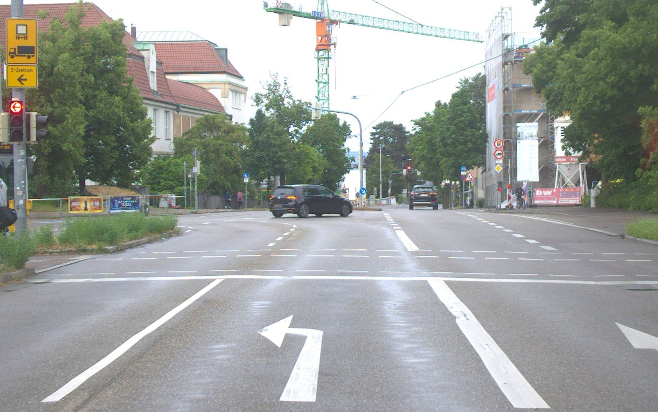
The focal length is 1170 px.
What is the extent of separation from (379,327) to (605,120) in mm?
44109

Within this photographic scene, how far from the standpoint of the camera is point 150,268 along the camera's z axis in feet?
67.1

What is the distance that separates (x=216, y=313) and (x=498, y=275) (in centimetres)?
739

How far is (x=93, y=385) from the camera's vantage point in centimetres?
868

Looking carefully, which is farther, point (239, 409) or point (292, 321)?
point (292, 321)

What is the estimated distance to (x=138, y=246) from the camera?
91.1ft

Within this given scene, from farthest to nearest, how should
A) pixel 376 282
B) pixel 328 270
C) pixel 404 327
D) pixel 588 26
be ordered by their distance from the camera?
pixel 588 26
pixel 328 270
pixel 376 282
pixel 404 327

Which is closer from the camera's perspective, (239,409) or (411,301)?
(239,409)

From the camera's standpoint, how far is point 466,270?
19.9 metres

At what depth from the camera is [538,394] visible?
8.55 metres

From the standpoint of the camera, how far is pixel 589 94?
2168 inches

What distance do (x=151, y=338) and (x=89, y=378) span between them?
2270 mm

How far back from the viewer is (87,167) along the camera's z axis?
74.8 meters

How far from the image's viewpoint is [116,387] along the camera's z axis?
839 cm

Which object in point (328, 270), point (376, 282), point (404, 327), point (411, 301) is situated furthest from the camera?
point (328, 270)

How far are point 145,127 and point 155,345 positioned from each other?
67.2 meters

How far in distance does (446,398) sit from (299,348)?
240 cm

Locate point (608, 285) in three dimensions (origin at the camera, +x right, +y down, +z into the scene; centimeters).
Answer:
(426, 126, 1777)

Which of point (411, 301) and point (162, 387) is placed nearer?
point (162, 387)

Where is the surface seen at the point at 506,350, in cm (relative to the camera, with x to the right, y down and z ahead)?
(163, 135, 1070)

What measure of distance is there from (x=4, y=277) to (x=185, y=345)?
7605mm

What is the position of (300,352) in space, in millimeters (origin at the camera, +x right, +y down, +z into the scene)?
(-236, 1322, 10410)

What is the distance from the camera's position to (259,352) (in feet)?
34.3
